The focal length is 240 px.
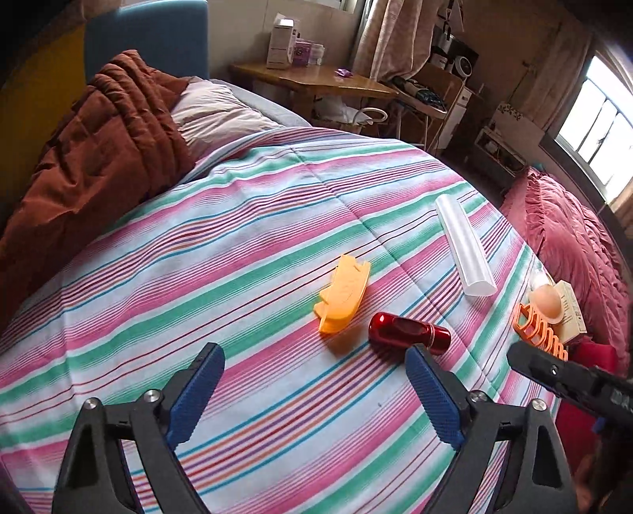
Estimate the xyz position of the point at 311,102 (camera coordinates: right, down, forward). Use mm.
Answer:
(-10, -536, 609)

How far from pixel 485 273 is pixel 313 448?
24.8cm

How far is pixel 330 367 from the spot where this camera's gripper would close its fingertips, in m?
0.057

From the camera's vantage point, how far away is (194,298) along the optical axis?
18.0 centimetres

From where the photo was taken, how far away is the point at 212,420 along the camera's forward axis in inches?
5.30

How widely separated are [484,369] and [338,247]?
200mm

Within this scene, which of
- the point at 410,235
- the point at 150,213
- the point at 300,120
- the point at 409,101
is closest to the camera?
the point at 150,213

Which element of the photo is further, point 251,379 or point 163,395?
point 251,379

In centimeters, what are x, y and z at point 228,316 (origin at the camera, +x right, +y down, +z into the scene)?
(-6.6, 3.1, 17.9)

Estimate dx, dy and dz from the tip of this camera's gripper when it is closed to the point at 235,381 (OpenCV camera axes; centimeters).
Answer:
(-5.5, 4.0, 2.4)

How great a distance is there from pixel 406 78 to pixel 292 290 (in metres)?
1.592

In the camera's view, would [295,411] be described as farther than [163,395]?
Yes

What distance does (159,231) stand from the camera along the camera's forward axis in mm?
203

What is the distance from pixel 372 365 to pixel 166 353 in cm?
16.0

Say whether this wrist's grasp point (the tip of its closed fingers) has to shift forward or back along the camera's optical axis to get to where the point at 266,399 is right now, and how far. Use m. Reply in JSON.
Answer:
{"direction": "forward", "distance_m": 0.022}

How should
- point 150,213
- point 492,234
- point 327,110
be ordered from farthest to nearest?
point 327,110 > point 492,234 > point 150,213

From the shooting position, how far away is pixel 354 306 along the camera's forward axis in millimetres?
177

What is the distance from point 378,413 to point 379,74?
154.6cm

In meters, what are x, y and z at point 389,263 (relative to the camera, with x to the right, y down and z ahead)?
(0.077, -0.013, 0.240)

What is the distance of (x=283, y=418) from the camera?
0.147 m

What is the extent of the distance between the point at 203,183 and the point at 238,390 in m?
0.228

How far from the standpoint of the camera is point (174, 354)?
153mm

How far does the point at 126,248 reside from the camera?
0.612 feet

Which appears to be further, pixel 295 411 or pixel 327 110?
pixel 327 110

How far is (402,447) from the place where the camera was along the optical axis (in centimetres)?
14.4

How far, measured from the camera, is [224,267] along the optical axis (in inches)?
7.88

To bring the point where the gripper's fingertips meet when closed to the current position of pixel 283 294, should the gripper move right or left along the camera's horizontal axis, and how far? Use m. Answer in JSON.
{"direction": "left", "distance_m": 0.025}
